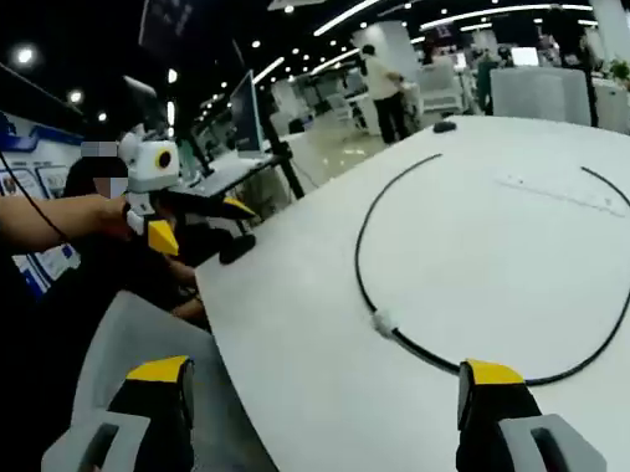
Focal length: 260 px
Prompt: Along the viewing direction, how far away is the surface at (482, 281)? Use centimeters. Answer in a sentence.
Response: In camera coordinates, the surface at (482, 281) has a depth of 26.6 cm.

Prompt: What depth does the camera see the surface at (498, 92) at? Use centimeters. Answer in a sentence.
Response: The surface at (498, 92) is at a depth of 79.6 cm.

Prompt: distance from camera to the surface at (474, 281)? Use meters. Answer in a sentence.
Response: In camera coordinates, the surface at (474, 281) has a depth of 0.272 m.

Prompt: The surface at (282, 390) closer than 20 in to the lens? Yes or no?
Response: Yes.

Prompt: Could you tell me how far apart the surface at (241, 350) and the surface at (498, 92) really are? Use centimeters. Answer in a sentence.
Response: Between the surface at (241, 350) and the surface at (498, 92), the distance is 126.4 cm.

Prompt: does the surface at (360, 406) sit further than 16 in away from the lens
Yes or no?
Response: No.

